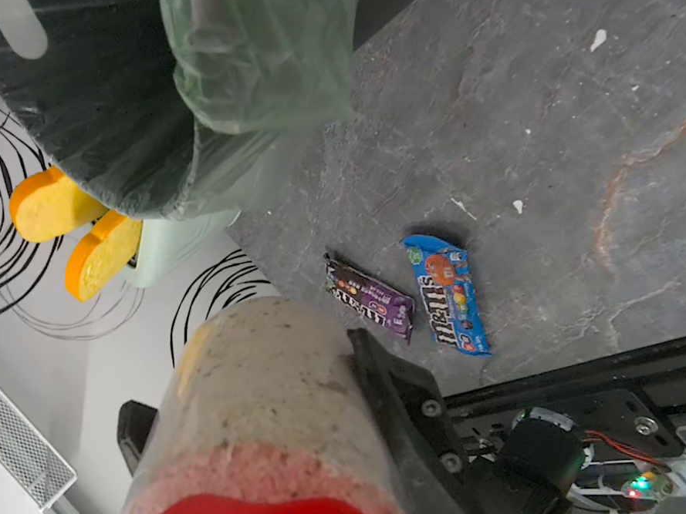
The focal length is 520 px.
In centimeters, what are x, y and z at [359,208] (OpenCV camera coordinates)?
(1.2, -4.1, 52.9)

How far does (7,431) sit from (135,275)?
0.222m

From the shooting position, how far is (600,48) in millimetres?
340

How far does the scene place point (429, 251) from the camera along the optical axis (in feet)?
1.591

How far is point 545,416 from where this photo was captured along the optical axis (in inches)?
19.93

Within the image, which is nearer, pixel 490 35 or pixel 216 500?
pixel 216 500

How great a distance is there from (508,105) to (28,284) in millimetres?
600

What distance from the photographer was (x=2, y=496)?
1.755 ft

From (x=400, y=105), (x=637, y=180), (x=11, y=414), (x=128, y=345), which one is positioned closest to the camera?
(x=637, y=180)

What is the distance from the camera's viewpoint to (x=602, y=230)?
0.399 meters

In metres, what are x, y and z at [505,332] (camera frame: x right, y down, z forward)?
(0.144, 0.068, 0.505)

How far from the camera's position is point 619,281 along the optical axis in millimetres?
411

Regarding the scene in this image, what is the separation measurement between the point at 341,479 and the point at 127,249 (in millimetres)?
461

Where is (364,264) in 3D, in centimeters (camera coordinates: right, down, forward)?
(1.8, 1.0, 57.3)

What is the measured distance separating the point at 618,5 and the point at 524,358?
0.919 feet

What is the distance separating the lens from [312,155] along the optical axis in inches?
20.87

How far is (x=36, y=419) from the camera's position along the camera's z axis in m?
0.584

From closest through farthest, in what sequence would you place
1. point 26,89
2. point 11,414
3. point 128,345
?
point 26,89 → point 11,414 → point 128,345

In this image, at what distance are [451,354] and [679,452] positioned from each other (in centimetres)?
19.8

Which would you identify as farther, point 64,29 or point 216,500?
point 64,29

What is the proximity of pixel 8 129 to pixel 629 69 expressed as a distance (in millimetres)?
740

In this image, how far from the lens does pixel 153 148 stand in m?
0.272

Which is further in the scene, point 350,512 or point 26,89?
point 26,89
